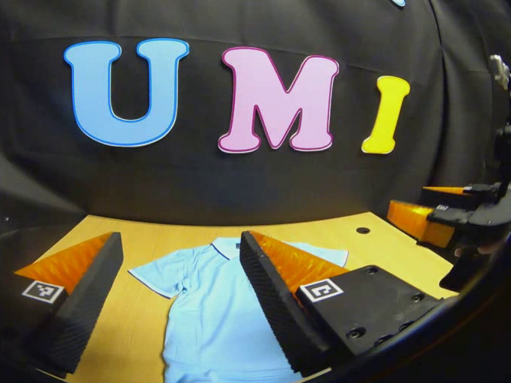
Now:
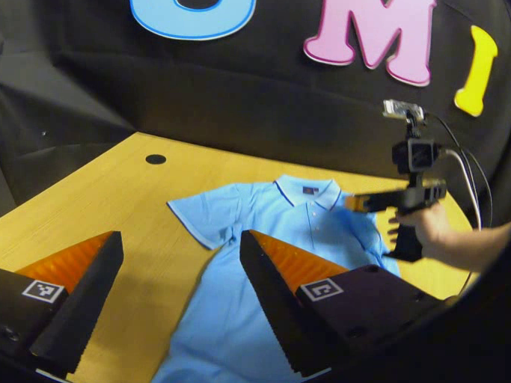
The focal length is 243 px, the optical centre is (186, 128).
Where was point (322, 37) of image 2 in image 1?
[233, 132]
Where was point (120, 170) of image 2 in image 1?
hidden
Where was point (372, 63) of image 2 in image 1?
[276, 144]
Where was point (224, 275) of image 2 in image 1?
[185, 314]
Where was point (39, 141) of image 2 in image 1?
[4, 225]
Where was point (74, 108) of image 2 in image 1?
[32, 198]
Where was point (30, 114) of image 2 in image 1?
out of view
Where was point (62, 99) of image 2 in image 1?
[20, 190]
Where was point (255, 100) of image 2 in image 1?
[183, 186]
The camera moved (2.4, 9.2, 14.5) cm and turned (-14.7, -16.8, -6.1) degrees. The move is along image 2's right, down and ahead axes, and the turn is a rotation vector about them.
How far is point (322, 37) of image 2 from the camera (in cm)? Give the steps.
Same point in image 1: (233, 132)
Lens distortion: too large to triangulate
Depth ≈ 40.7 cm
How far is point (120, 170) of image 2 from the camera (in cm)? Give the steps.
Same point in image 1: hidden, so can't triangulate
Depth ≈ 53.2 cm
